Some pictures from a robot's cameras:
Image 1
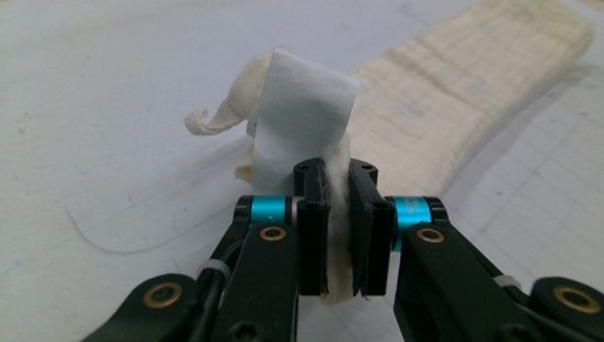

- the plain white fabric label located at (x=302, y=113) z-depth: 0.118 m
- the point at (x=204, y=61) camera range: 0.199 m
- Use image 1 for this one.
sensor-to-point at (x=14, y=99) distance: 0.165 m
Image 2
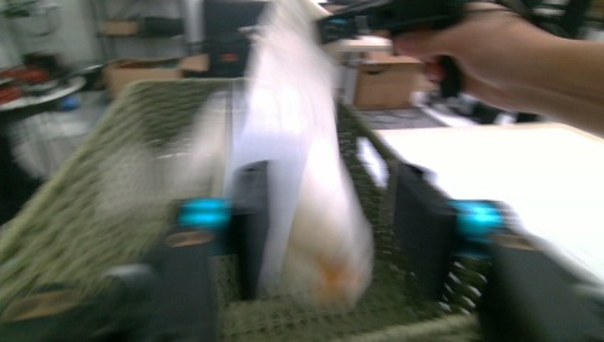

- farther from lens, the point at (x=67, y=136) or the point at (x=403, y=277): the point at (x=67, y=136)
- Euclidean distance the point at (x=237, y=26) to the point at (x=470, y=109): 2.085 m
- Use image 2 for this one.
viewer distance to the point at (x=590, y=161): 0.547 m
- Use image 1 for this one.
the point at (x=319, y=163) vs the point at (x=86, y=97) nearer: the point at (x=319, y=163)
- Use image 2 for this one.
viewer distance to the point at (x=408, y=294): 0.281 m
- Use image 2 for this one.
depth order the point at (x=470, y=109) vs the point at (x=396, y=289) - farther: the point at (x=470, y=109)
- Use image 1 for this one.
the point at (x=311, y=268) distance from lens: 0.079 m
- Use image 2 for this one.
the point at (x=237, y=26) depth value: 2.686 m
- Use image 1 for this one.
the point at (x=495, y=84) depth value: 0.192 m
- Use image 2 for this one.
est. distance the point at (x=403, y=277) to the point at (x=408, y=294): 0.018 m
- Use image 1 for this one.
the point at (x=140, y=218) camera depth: 0.132 m
